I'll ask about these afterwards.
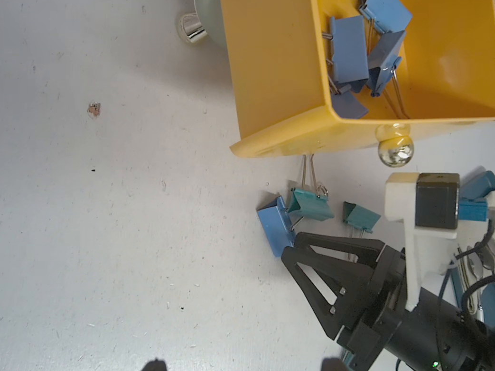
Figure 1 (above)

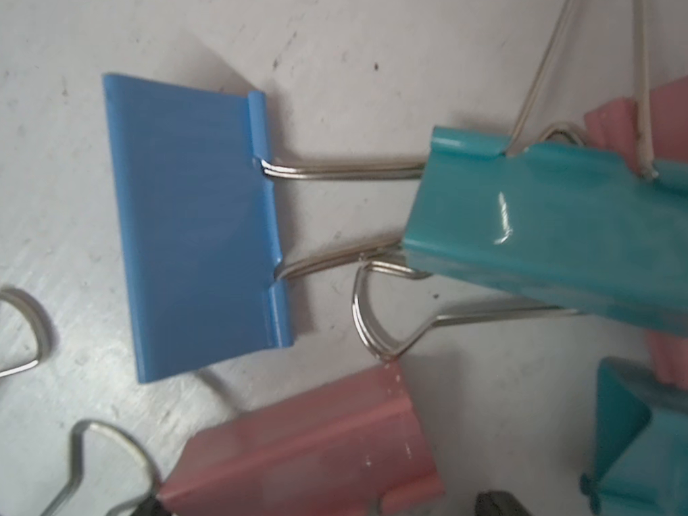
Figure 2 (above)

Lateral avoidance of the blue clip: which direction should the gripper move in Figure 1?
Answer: left
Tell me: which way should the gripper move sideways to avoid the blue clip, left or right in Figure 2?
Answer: right
